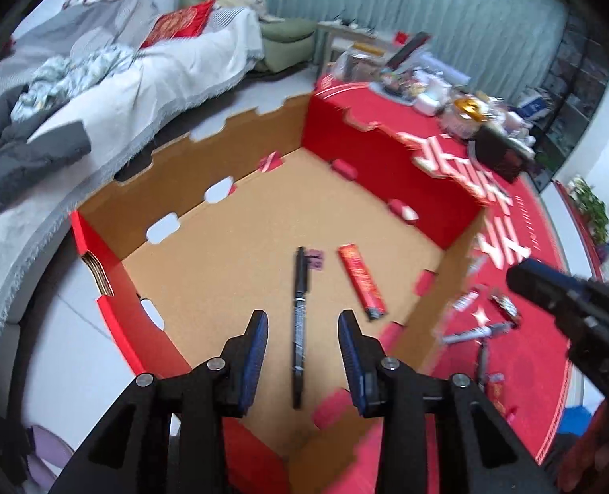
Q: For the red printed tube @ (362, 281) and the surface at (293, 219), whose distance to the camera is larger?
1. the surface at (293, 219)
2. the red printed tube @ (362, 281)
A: 1
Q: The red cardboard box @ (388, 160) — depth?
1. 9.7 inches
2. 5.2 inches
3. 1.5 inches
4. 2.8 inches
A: 1
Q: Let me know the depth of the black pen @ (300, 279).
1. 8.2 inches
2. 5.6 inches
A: 1
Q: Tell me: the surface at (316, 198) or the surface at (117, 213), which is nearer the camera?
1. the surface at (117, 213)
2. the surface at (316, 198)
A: 1
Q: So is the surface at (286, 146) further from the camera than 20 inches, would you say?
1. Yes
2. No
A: 2
